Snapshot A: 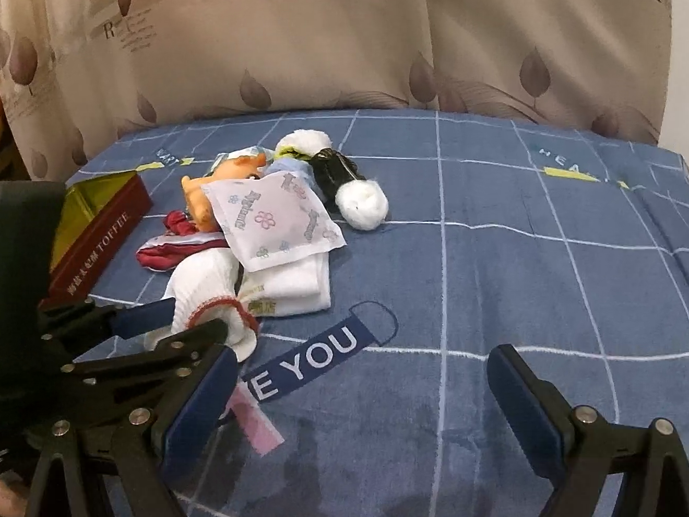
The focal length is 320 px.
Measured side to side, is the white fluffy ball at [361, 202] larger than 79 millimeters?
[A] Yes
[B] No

[B] No

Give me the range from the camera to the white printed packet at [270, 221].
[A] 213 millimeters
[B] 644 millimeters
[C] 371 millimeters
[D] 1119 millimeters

[A] 213 millimeters

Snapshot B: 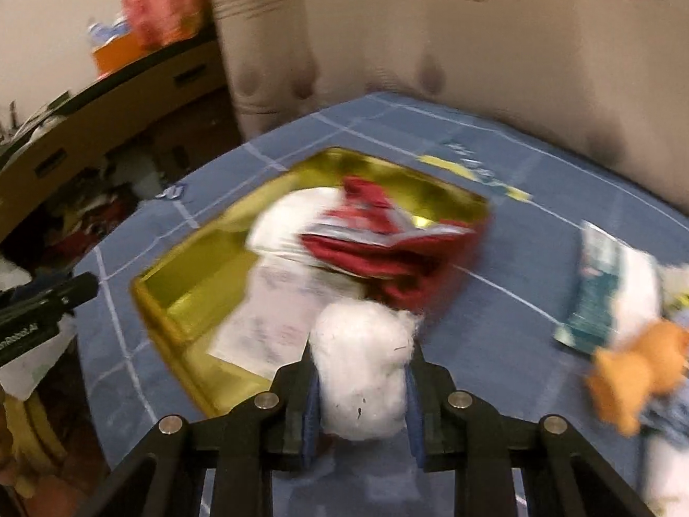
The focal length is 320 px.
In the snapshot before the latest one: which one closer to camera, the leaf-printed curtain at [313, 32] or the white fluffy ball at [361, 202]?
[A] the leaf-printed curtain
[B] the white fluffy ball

[B] the white fluffy ball

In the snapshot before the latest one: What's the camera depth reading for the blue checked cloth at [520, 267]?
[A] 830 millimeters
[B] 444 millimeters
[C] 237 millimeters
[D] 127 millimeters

[C] 237 millimeters

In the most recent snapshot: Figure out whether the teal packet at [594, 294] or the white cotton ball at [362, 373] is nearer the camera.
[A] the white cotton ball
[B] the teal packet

[A] the white cotton ball

